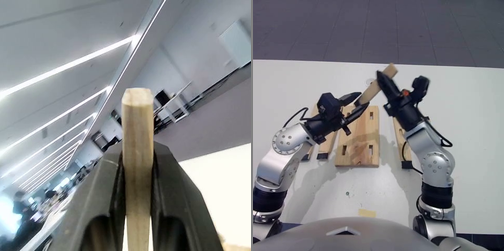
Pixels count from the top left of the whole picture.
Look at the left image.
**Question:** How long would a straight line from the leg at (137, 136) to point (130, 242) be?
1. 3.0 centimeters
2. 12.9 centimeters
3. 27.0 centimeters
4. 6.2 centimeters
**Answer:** 4

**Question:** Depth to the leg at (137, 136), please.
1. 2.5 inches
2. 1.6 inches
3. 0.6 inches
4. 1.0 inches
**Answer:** 1

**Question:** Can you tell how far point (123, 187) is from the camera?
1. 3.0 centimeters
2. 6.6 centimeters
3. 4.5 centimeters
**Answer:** 2

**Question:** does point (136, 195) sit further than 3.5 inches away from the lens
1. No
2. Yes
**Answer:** 1

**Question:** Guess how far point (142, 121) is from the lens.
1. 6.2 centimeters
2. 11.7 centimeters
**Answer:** 1

